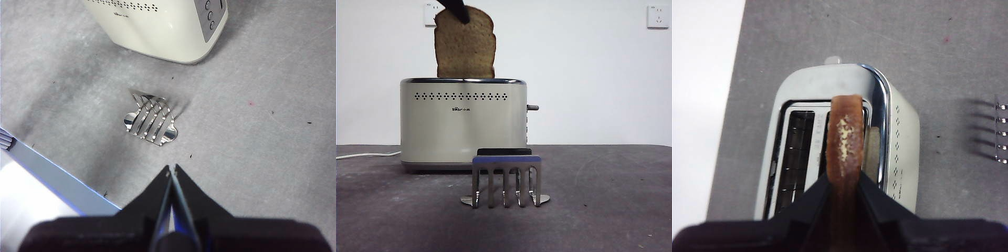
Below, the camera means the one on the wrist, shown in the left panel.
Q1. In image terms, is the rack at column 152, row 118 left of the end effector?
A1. yes

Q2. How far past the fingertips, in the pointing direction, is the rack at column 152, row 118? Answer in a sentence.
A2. The rack at column 152, row 118 lies ahead of the gripper tips, along the gripper axis, by 31.2 cm.

